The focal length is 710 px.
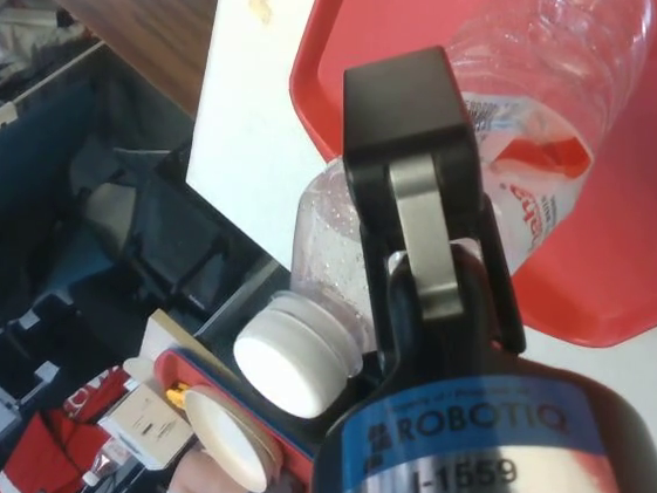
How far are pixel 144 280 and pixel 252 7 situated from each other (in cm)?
263.7

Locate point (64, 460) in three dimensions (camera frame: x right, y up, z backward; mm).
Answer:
(-995, -811, -2701)

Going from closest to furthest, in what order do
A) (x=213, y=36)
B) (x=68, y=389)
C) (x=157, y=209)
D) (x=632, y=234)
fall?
(x=632, y=234) < (x=213, y=36) < (x=157, y=209) < (x=68, y=389)

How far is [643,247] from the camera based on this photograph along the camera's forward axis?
1.264ft

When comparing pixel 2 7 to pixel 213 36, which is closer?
pixel 213 36

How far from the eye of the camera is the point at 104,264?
6.821ft

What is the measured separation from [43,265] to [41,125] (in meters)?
0.373

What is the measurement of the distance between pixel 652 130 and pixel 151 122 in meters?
2.232

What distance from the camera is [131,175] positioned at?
275.2cm

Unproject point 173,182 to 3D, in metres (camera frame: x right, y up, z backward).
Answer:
(-0.316, 0.131, -1.469)

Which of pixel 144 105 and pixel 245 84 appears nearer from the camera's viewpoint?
pixel 245 84

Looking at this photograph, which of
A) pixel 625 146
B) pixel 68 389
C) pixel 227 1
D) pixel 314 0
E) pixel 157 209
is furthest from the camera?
pixel 68 389

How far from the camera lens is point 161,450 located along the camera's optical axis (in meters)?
1.375

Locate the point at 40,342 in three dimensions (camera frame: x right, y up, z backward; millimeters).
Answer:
(-1403, -470, -3503)

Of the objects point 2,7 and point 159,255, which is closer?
point 159,255

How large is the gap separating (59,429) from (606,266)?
2743mm

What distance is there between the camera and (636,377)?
1.523 feet

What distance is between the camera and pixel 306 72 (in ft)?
1.480

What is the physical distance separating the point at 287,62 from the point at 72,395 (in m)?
2.678

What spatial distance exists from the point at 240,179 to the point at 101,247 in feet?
5.104

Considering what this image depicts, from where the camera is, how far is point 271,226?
2.090 feet

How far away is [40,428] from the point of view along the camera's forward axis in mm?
2770

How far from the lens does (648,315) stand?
1.331 feet
